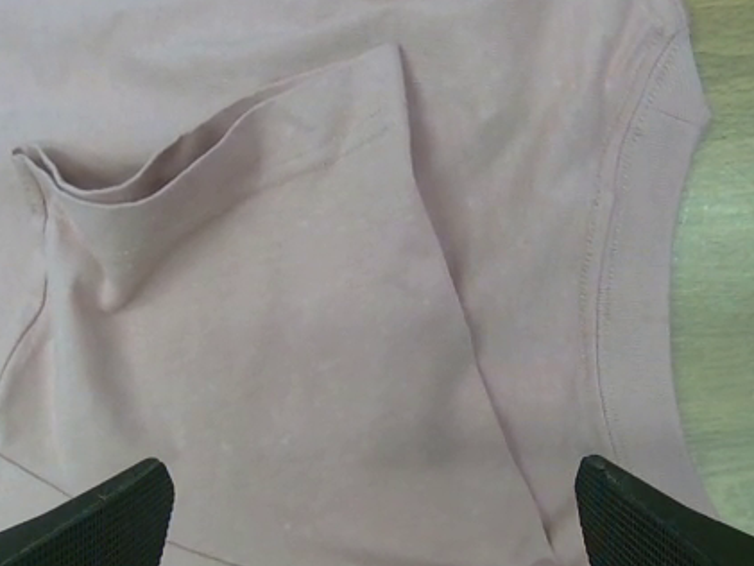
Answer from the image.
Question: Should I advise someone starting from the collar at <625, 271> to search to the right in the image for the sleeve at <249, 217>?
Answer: No

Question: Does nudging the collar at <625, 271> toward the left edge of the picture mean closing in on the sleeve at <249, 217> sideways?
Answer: Yes

